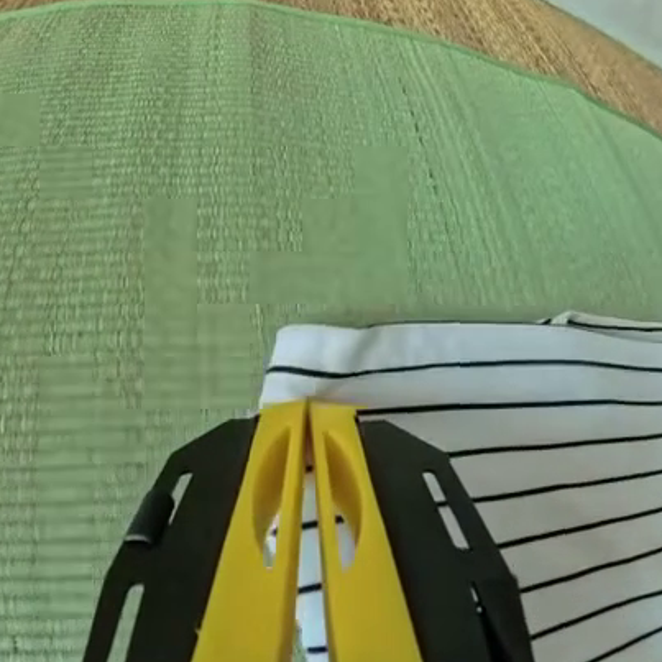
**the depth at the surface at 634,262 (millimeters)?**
294mm

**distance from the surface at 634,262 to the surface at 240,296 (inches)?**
10.9in

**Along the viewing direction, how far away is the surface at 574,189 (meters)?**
0.305m

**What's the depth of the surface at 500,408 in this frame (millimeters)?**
208mm

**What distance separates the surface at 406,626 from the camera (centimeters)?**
6.2cm

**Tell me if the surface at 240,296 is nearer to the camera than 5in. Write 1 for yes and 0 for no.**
0

